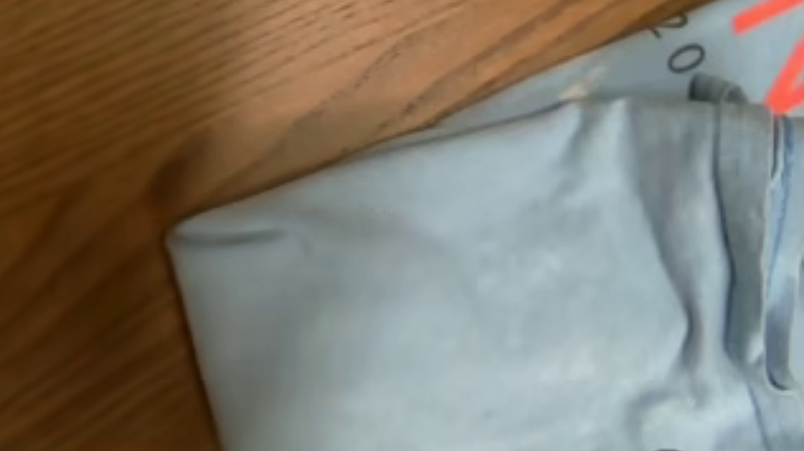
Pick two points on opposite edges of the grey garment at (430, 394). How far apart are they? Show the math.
True span ≈ 21.1 cm
Opposite edges: (226, 445), (792, 305)
Span in pixels = √((792 − 226)² + (445 − 305)²) = 583 px
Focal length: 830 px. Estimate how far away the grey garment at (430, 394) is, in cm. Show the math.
Depth = focal length × true span / span in pixels = 830 × 21.1 / 583 = 30.0 cm
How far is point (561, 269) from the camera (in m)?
0.31
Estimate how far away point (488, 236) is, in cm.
30.2
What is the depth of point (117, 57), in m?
0.28
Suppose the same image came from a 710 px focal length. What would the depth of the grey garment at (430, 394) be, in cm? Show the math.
Depth = focal length × true span / span in pixels = 710 × 21.1 / 583 = 25.7 cm
